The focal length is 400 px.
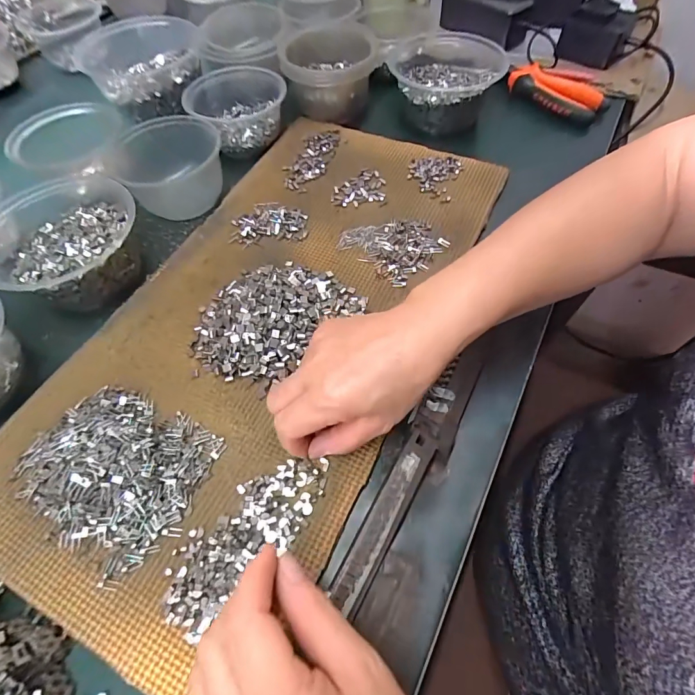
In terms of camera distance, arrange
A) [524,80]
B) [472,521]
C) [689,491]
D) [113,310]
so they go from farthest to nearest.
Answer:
[524,80] > [113,310] > [472,521] > [689,491]

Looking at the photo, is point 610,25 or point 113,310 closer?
point 113,310

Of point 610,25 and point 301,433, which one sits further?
point 610,25

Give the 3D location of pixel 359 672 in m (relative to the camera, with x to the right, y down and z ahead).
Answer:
(0.005, 0.137, 0.168)

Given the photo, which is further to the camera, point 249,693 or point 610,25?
point 610,25

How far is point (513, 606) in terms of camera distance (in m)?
0.301

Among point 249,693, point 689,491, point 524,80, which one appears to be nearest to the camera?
point 249,693

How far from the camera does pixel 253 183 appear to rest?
438 millimetres

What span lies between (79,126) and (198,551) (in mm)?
479

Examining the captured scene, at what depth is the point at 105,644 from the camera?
231mm

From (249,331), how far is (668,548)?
285mm

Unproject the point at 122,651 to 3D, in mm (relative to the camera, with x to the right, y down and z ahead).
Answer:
(-130, 176, 229)

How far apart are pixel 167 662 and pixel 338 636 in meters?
0.119

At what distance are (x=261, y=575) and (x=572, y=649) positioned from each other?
0.706ft

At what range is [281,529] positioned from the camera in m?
0.256

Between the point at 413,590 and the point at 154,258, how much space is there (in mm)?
368

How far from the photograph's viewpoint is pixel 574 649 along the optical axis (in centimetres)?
25.3

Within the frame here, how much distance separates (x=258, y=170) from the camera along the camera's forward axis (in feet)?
1.452

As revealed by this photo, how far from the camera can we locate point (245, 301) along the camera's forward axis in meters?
0.337

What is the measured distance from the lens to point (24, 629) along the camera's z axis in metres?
0.234

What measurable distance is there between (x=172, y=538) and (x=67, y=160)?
0.471 meters

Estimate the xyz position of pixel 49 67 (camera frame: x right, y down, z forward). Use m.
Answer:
(-0.438, -0.411, 0.583)

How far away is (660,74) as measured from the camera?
0.530 metres
